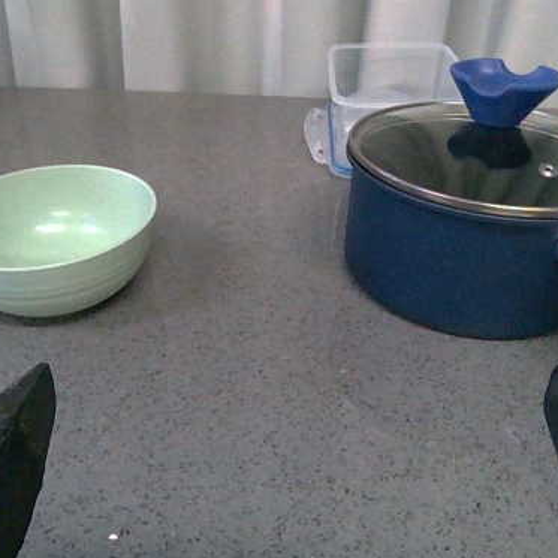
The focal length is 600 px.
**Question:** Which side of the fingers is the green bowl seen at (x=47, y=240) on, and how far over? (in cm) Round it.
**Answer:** Left 15 centimeters

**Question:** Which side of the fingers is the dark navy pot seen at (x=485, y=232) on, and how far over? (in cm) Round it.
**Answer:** Right 12 centimeters

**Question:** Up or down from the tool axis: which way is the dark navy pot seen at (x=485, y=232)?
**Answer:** Down

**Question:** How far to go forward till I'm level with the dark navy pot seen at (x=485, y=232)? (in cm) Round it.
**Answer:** 19 centimeters

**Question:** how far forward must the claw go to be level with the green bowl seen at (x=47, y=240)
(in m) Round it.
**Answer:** 0.29 meters

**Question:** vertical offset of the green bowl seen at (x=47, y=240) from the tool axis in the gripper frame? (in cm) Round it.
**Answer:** Down 14 centimeters

